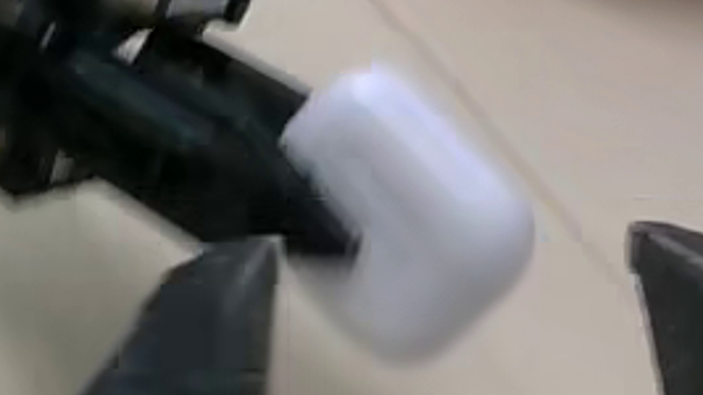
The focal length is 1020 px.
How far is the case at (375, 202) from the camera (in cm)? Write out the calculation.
Real size: about 5.8 cm
Opposite edges: (292, 119), (486, 312)
Apparent size = sqrt((486 - 292)^2 + (312 - 119)^2) = 274 px
Depth = focal length * real size / apparent size = 1020 * 5.8 / 274 = 21.6 cm
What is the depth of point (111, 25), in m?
0.240
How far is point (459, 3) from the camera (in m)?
0.510
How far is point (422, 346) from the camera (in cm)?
21.3
